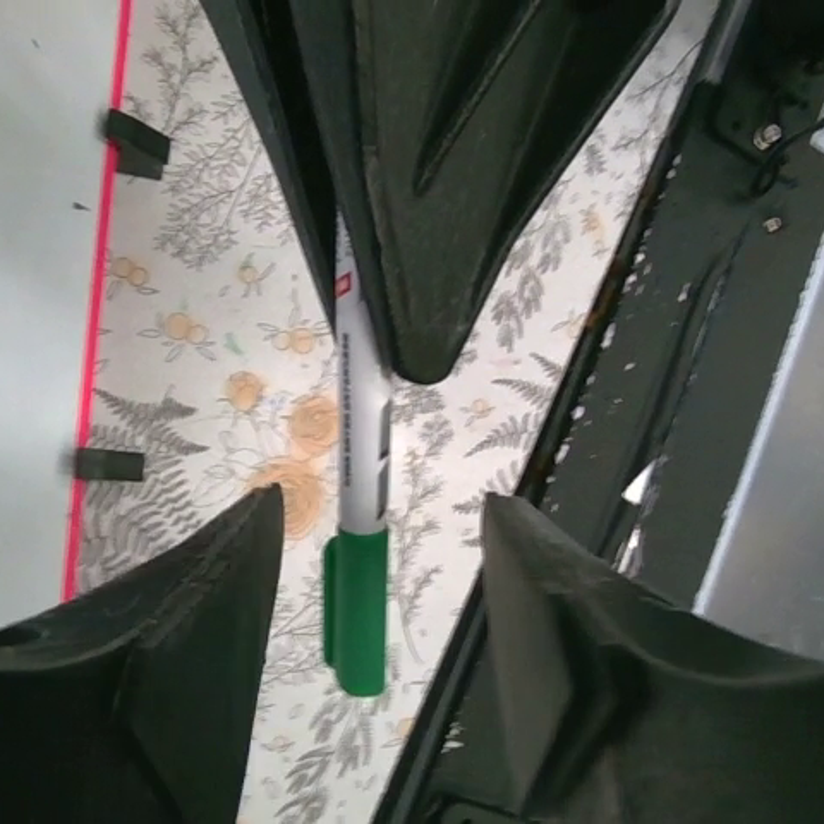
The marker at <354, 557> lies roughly 1.0cm from the fingertips.
